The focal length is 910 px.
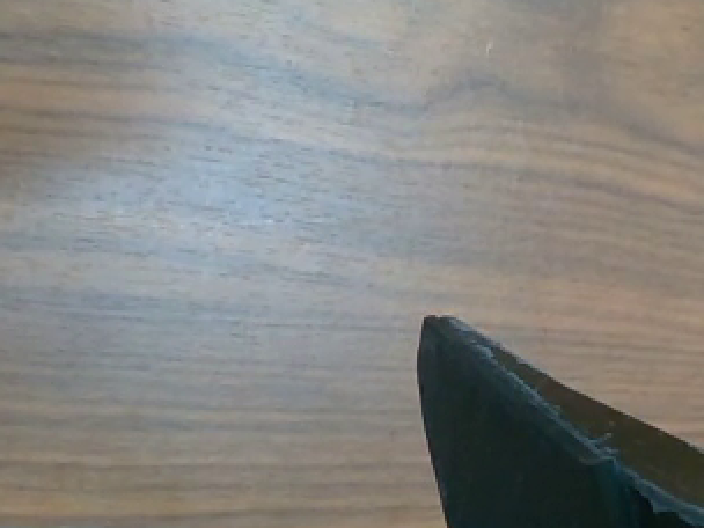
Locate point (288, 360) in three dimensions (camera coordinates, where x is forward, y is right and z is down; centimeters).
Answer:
(28.8, -2.1, 3.0)

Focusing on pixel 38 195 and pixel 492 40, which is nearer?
pixel 38 195

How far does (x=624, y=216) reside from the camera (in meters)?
0.319

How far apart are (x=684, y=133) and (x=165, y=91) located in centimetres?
17.7

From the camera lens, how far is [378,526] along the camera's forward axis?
32.3cm

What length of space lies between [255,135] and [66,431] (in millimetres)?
105

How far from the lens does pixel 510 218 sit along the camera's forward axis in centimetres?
30.2

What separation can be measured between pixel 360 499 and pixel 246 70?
15.2 cm

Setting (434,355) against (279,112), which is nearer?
(434,355)

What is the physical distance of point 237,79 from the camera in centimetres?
25.1

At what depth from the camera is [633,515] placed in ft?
0.270

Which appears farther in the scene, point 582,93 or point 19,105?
point 582,93

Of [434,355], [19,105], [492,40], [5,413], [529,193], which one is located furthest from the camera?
[529,193]

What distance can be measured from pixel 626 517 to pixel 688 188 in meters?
0.263

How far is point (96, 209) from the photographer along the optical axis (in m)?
0.247

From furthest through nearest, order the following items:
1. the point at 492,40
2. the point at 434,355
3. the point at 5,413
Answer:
the point at 492,40 → the point at 5,413 → the point at 434,355

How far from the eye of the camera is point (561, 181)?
305mm

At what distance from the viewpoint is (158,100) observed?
0.244m

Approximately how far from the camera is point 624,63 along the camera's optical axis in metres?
0.299

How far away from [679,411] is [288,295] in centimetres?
16.5

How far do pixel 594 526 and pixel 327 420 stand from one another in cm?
21.5

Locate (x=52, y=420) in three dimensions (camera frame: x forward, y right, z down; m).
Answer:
(0.263, -0.089, 0.047)

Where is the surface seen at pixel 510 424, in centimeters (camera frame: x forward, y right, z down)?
(11.1, 1.8, 1.8)
